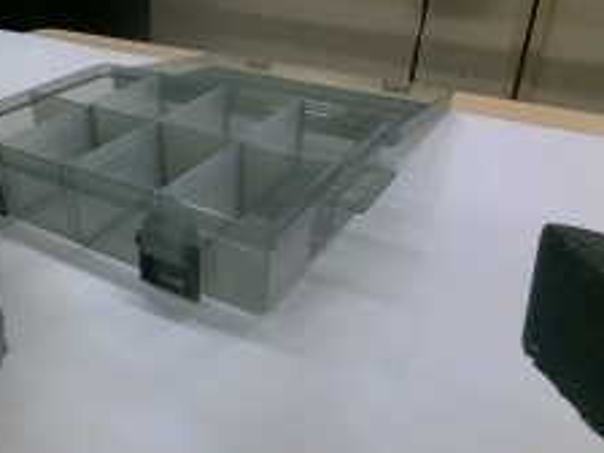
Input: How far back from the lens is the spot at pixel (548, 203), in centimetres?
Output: Its depth is about 31.9 centimetres.
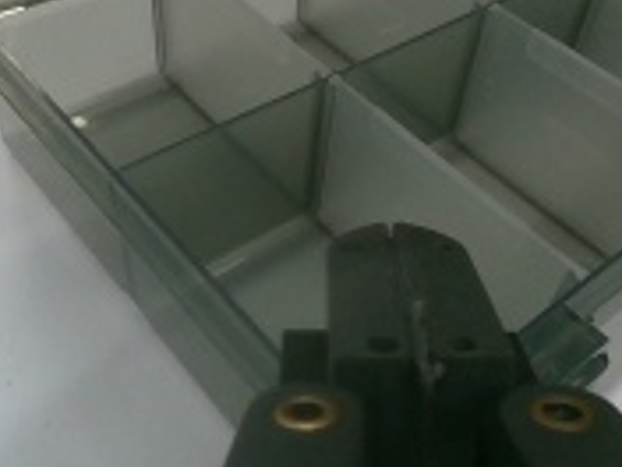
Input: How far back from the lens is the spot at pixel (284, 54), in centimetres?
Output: Its depth is about 16.0 centimetres.
